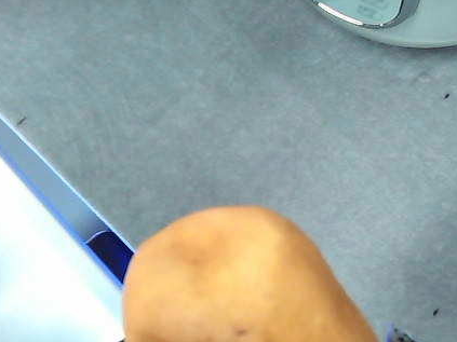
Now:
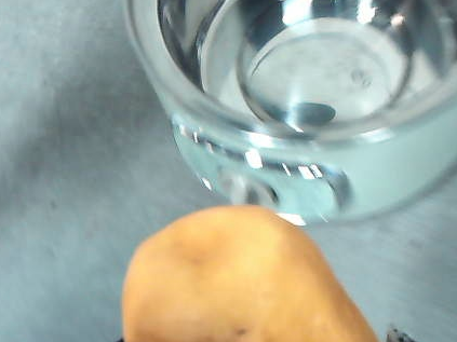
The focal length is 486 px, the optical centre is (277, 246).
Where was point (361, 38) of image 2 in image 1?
out of view
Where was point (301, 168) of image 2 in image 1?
out of view
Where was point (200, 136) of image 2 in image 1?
out of view
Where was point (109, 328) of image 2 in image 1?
[130, 83]
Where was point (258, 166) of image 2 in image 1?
out of view
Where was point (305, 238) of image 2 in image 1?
moved
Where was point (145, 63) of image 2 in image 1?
out of view
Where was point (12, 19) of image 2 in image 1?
out of view
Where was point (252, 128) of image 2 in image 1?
out of view
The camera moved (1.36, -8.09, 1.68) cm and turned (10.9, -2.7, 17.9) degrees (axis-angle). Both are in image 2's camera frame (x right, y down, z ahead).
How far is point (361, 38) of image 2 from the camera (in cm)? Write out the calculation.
Same point in image 1: out of view, so can't triangulate
Estimated depth ≈ 39.6 cm
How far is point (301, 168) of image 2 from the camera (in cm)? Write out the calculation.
Same point in image 1: out of view, so can't triangulate
Estimated depth ≈ 27.6 cm
